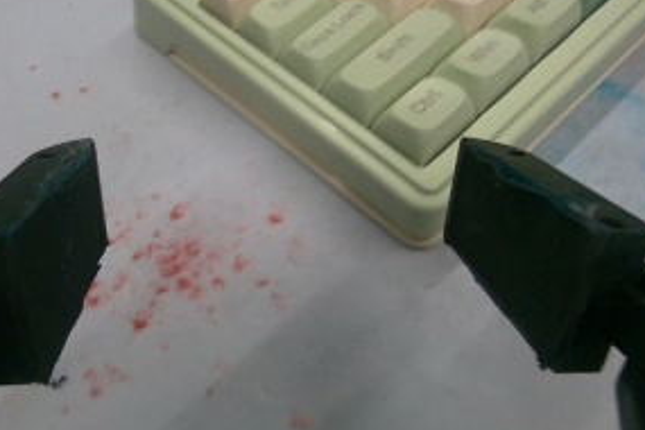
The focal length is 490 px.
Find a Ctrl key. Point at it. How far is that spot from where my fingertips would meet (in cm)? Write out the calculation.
Where the fingertips would meet: at (273, 180), depth ≈ 10.8 cm
Ctrl key: at (419, 125), depth ≈ 12.3 cm
Ahead = object depth - fingertip depth = 12.3 - 10.8 = 1.5 cm
Right of the fingertips ≈ 3.7 cm
Down from the fingertips ≈ -1.5 cm
Straight-line distance = √(ahead² + right² + down²) = √(1.5² + 3.7² + (-1.5)²) = 4.3 cm
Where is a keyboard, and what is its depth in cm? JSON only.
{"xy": [390, 41], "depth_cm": 13.9}
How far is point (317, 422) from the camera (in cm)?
12.0
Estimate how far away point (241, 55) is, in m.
0.15
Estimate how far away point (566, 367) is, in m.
0.08
